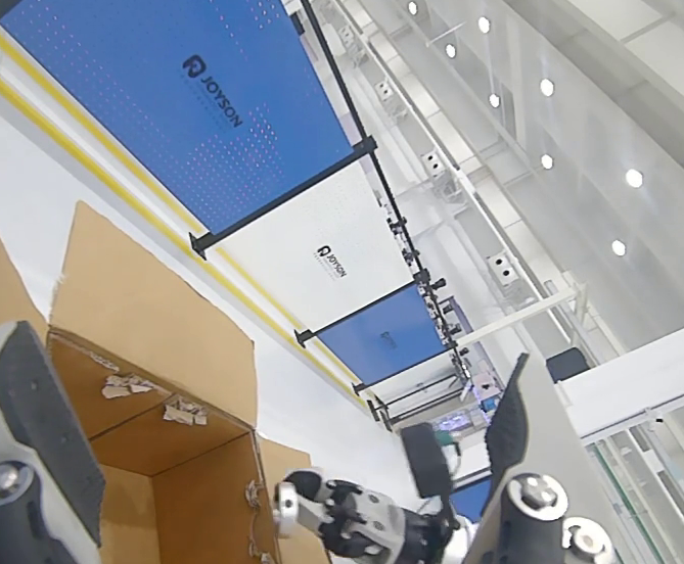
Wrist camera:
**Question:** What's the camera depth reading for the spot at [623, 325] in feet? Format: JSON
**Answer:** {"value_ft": 27.4}

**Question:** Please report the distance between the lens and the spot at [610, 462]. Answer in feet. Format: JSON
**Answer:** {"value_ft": 27.3}

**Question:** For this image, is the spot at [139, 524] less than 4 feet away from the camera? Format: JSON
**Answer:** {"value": true}

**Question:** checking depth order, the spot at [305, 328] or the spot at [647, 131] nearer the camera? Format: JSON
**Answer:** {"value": "spot at [305, 328]"}

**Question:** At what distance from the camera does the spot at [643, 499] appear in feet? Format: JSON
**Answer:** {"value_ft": 25.7}

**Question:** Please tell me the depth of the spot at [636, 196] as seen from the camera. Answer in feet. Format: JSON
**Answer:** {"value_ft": 27.6}

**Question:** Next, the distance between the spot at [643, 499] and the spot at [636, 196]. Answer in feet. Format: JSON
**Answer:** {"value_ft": 15.8}

